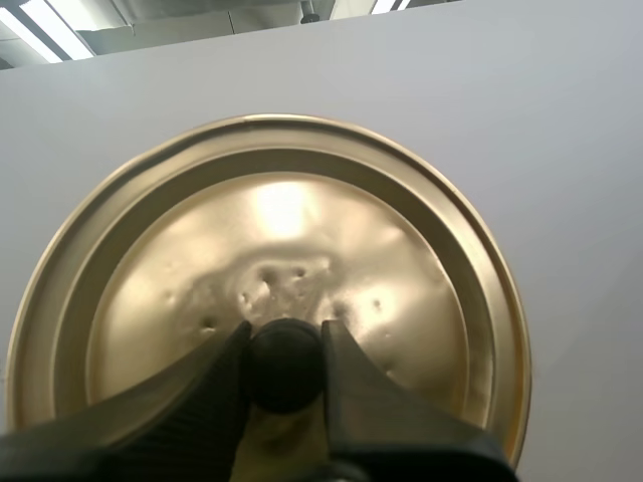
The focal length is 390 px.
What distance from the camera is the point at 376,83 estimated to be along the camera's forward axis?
1.157 feet

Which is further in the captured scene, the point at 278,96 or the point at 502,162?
the point at 502,162

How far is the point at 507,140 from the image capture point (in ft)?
1.451

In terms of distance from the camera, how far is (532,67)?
41.0 cm

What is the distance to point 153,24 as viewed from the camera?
95.31 inches

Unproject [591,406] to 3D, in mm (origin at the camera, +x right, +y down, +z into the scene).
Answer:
(327, 207, 482)

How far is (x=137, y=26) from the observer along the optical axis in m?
2.401

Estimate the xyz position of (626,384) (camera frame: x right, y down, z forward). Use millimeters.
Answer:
(375, 182, 488)

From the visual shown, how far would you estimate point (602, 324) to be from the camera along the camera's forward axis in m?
0.479

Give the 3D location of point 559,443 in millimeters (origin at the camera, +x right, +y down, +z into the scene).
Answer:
(284, 251, 477)

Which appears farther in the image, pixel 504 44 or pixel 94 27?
pixel 94 27

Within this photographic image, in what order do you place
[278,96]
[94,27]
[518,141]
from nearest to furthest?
[278,96] → [518,141] → [94,27]

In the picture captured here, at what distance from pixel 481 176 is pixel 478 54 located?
132 millimetres

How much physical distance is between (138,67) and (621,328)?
603mm

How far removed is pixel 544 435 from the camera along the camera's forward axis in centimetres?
47.2

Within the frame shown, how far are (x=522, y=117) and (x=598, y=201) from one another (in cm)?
14.9

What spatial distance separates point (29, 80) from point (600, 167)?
0.597 m

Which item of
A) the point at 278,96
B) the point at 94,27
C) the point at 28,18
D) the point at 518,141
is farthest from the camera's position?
the point at 94,27

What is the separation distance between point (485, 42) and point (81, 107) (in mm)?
368

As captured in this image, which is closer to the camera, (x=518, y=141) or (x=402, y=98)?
(x=402, y=98)

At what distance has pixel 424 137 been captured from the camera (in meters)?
0.364

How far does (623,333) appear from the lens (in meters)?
0.484

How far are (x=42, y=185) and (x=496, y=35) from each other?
1.401 ft
